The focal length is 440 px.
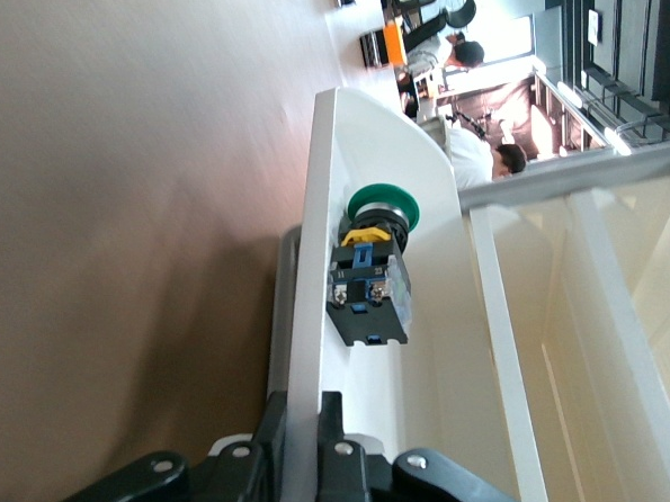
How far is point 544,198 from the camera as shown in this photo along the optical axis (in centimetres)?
31.0

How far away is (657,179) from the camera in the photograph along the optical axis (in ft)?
0.95

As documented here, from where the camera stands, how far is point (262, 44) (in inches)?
14.95

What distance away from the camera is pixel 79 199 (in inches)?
6.79

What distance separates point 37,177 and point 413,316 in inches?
9.16

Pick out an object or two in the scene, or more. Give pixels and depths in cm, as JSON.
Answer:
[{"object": "button", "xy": [372, 263], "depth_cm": 18.9}, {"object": "wall", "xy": [306, 202], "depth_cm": 18.7}]

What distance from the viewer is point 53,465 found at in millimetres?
145

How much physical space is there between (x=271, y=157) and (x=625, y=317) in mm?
272

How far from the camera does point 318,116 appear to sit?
0.22 meters

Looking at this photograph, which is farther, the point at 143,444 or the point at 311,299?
the point at 143,444

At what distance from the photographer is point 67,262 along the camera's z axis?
0.533 ft

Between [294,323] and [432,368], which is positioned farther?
[432,368]

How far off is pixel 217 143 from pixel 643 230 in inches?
11.83

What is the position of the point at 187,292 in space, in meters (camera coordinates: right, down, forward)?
(-0.078, 0.022, 0.229)

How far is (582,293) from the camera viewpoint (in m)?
0.30

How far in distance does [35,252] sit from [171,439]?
104 mm

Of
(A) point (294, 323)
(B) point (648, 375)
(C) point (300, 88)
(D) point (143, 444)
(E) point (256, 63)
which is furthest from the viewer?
(C) point (300, 88)

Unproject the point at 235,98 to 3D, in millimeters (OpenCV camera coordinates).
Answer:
(-72, -111, 317)
